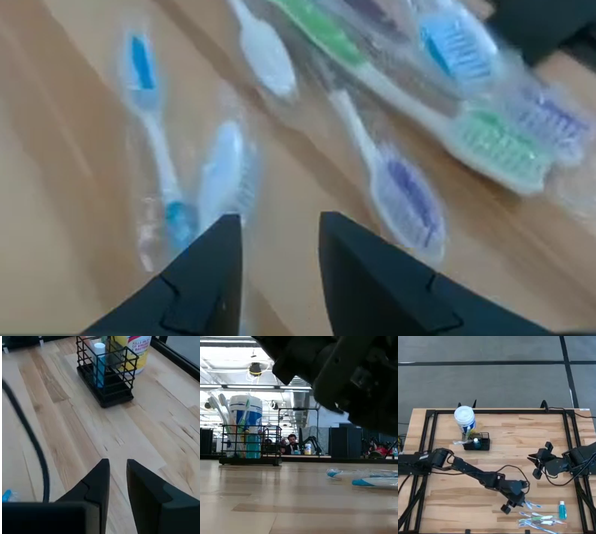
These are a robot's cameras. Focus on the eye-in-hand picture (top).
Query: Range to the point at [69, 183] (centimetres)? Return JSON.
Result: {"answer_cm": 15.4}
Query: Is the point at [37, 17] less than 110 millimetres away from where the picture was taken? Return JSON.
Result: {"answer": false}
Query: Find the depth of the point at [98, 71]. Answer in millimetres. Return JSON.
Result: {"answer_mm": 177}
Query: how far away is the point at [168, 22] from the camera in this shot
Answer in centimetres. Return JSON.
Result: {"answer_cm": 19.1}
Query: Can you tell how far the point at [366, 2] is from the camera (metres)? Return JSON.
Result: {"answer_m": 0.178}
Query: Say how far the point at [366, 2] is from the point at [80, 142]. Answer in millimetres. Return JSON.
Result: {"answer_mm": 115}
